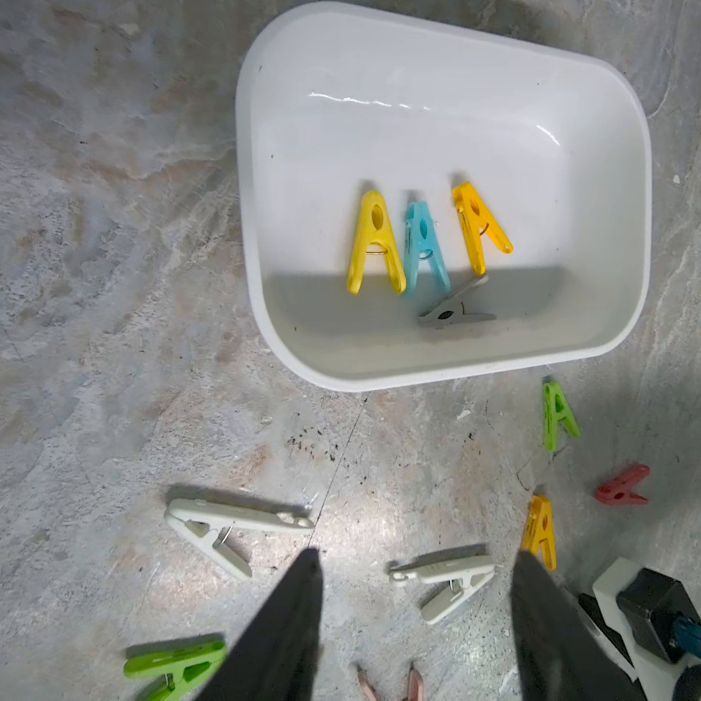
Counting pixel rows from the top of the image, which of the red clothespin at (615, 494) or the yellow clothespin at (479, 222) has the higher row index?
The red clothespin.
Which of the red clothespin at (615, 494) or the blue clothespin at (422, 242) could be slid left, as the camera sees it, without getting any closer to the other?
The blue clothespin.
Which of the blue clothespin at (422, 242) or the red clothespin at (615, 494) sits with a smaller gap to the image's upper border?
The blue clothespin.
